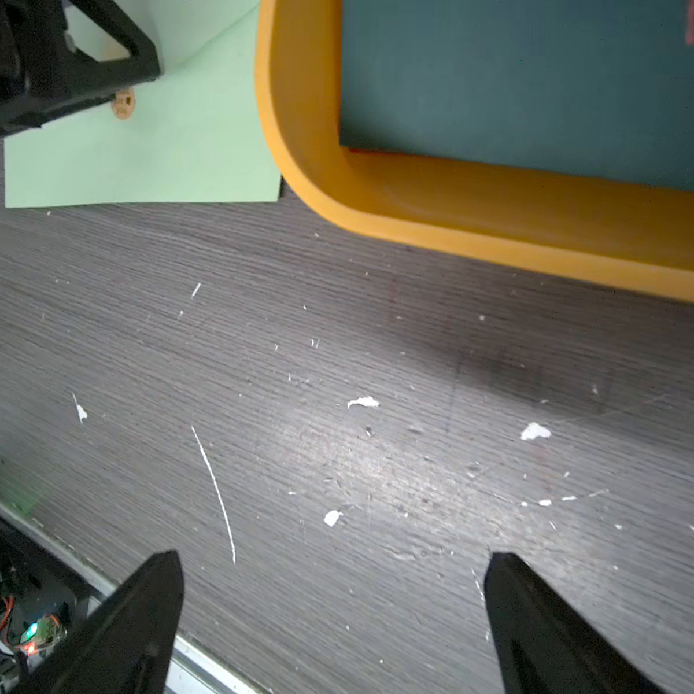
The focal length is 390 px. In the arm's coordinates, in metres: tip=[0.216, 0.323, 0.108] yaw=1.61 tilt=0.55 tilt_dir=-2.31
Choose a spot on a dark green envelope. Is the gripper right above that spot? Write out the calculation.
Dark green envelope: at (587, 90)
Spot straight below the gripper: (429, 449)
Error right in the image ~ 0.052 m
Error up in the image ~ 0.121 m
Image right, in the arm's axes = (cos(yaw), sin(yaw)) = (cos(1.61), sin(1.61)) = (-0.039, 0.999)
Image up, in the arm's axes = (-sin(yaw), cos(yaw)) = (-0.999, -0.039)
Move = error right * image right + error up * image up = 0.052 * (-0.039, 0.999) + 0.121 * (-0.999, -0.039) = (-0.123, 0.047) m
New position = tip + move = (0.216, 0.323) + (-0.123, 0.047) = (0.093, 0.370) m
Length of the move = sqrt((-0.123)**2 + 0.047**2) = 0.132 m
Lined up (within 0.02 m)? 0.132 >= 0.02, so no
